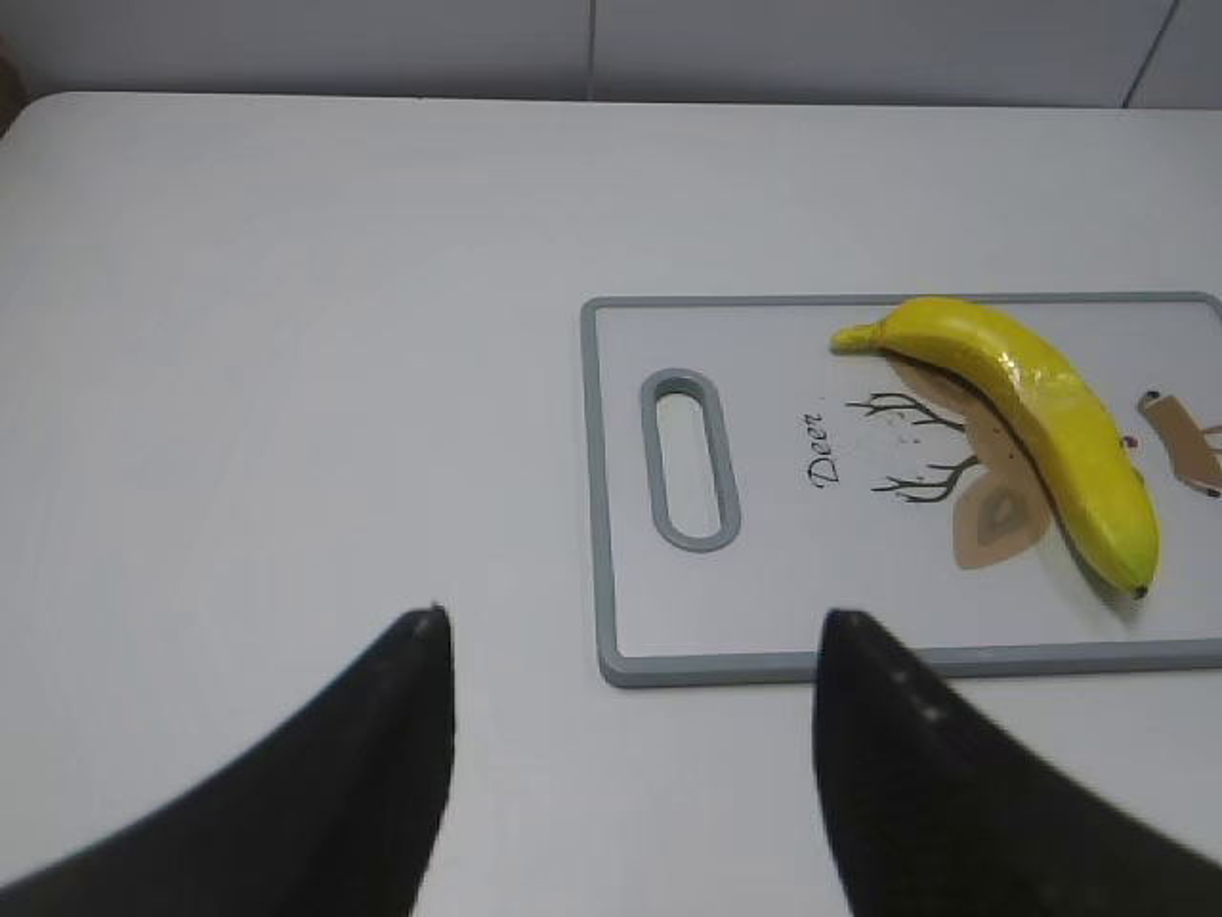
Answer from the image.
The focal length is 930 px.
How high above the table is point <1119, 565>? 2.5 centimeters
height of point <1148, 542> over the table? 3.1 centimeters
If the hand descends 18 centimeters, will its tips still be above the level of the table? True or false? true
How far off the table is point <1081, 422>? 3.2 centimeters
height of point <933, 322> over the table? 2.8 centimeters
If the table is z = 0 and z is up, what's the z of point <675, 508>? 0.0 centimeters
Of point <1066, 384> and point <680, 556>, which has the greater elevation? point <1066, 384>
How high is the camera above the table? 35.0 centimeters
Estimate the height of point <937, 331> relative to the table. 2.7 centimeters
